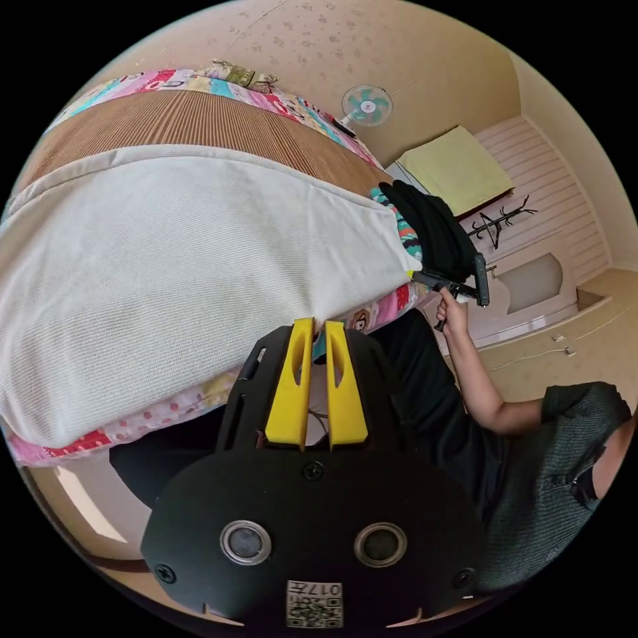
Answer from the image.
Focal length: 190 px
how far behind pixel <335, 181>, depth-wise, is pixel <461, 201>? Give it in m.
By about 0.84 m.

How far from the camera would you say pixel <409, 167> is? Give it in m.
About 1.42 m.

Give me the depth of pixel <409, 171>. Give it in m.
The camera is 1.43 m from pixel <409, 171>.

